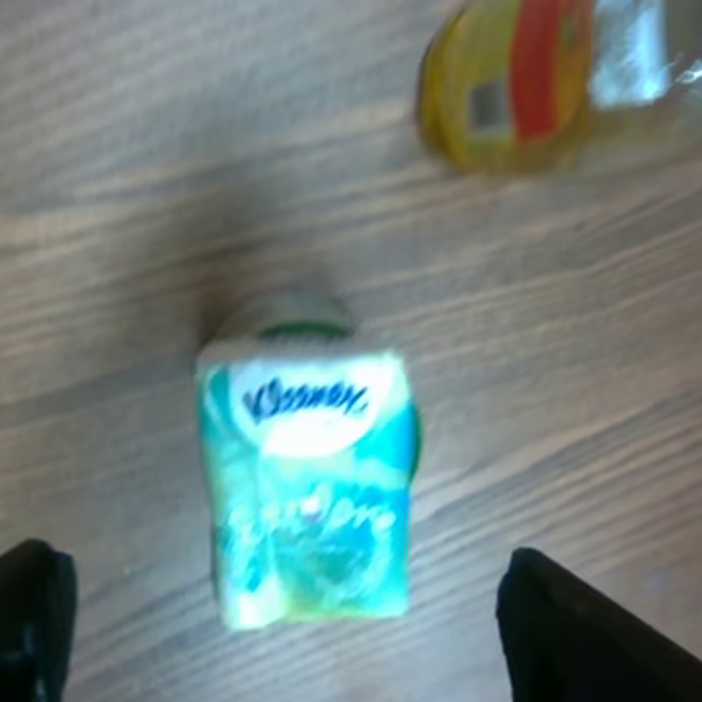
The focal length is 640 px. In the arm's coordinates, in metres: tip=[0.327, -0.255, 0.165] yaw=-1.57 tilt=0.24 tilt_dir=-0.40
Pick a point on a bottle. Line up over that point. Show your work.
Bottle: pixel (580, 86)
Spot straight below the gripper: (253, 436)
Gap right in the image ≈ 0.071 m
Gap up in the image ≈ 0.080 m
Image right, in the arm's axes = (cos(yaw), sin(yaw)) = (cos(-1.57), sin(-1.57)) = (0.001, -1.000)
Image up, in the arm's axes = (-sin(yaw), cos(yaw)) = (1.000, 0.001)
Move = gap right · image right + gap up · image up = 0.071 · (0.001, -1.000) + 0.080 · (1.000, 0.001) = (0.080, -0.071) m
Goal = tip + move = (0.327, -0.255) + (0.080, -0.071) = (0.407, -0.326) m
Distance to move = √(0.080² + (-0.071)²) = 0.107 m
Lined up before moving (within 0.02 m)? 0.107 ≥ 0.02, so no
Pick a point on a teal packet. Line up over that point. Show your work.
Teal packet: pixel (311, 429)
Spot straight below the gripper: (253, 436)
Gap right in the image ≈ 0.014 m
Gap up in the image ≈ 0.001 m
Image right, in the arm's axes = (cos(yaw), sin(yaw)) = (cos(-1.57), sin(-1.57)) = (0.001, -1.000)
Image up, in the arm's axes = (-sin(yaw), cos(yaw)) = (1.000, 0.001)
Move = gap right · image right + gap up · image up = 0.014 · (0.001, -1.000) + 0.001 · (1.000, 0.001) = (0.001, -0.014) m
Goal = tip + move = (0.327, -0.255) + (0.001, -0.014) = (0.328, -0.269) m
Distance to move = √(0.001² + (-0.014)²) = 0.014 m
Lined up before moving (within 0.02 m)? 0.014 < 0.02, so yes
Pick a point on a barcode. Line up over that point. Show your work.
Barcode: pixel (488, 96)
Spot straight below the gripper: (253, 436)
Gap right in the image ≈ 0.070 m
Gap up in the image ≈ 0.085 m
Image right, in the arm's axes = (cos(yaw), sin(yaw)) = (cos(-1.57), sin(-1.57)) = (0.001, -1.000)
Image up, in the arm's axes = (-sin(yaw), cos(yaw)) = (1.000, 0.001)
Move = gap right · image right + gap up · image up = 0.070 · (0.001, -1.000) + 0.085 · (1.000, 0.001) = (0.085, -0.070) m
Goal = tip + move = (0.327, -0.255) + (0.085, -0.070) = (0.412, -0.325) m
Distance to move = √(0.085² + (-0.070)²) = 0.110 m
Lined up before moving (within 0.02 m)? 0.110 ≥ 0.02, so no
